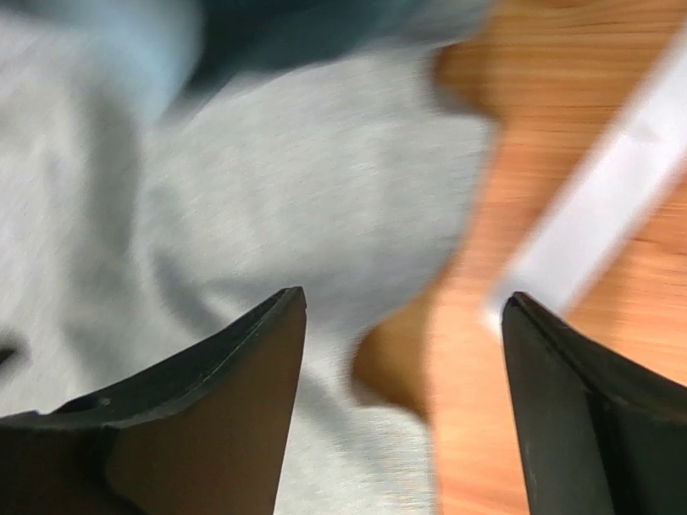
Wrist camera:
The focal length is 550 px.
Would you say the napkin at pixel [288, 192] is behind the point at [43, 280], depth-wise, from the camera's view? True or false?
False.
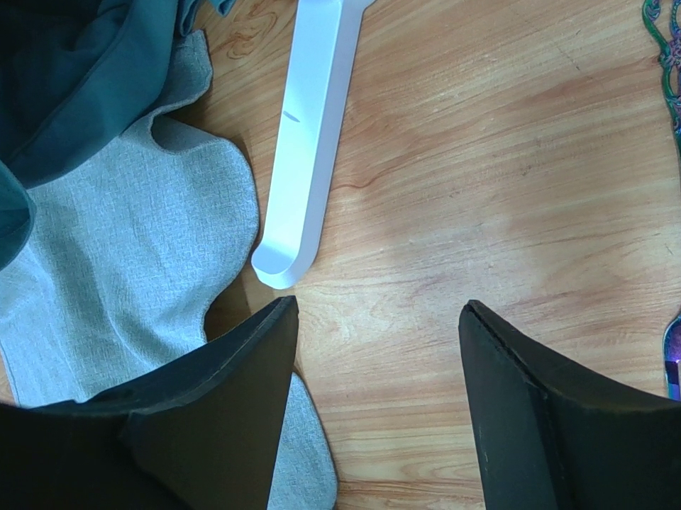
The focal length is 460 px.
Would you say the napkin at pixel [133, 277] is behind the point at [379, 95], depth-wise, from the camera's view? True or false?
True.
